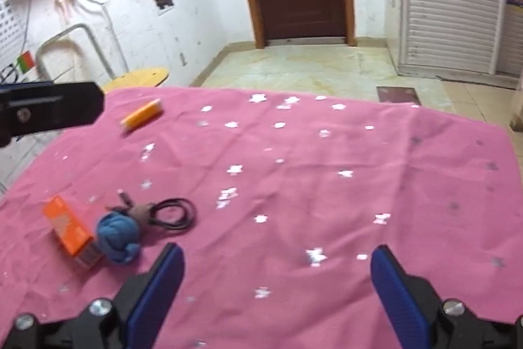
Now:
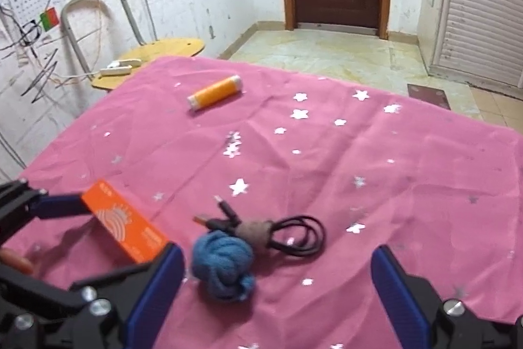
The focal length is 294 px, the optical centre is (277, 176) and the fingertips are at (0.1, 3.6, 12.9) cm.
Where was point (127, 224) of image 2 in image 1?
[68, 225]
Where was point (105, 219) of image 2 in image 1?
[55, 223]
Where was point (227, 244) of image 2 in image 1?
[116, 220]
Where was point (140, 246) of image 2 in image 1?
[73, 240]
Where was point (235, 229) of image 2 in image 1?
[129, 211]
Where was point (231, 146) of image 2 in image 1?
[145, 155]
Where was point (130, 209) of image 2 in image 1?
[71, 213]
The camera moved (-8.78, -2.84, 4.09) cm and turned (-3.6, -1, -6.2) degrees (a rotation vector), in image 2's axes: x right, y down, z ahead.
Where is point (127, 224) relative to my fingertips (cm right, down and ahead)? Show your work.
Match in image 1: (68, 225)
Lens distortion: too large to triangulate
Depth ≈ 16.1 cm
Right of the camera ≈ -9.1 cm
Down from the camera ≈ 2.9 cm
From the fingertips = (right, down, depth) - fingertips = (-9.1, 2.9, 16.1) - (0.1, 3.6, 12.9) = (-9.2, -0.7, 3.2) cm
Between the fingers? no
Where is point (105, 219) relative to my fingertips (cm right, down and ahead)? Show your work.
Match in image 1: (55, 223)
Lens distortion: too large to triangulate
Depth ≈ 16.4 cm
Right of the camera ≈ -11.1 cm
Down from the camera ≈ 2.7 cm
From the fingertips = (right, down, depth) - fingertips = (-11.1, 2.7, 16.4) - (0.1, 3.6, 12.9) = (-11.2, -0.9, 3.5) cm
Between the fingers? no
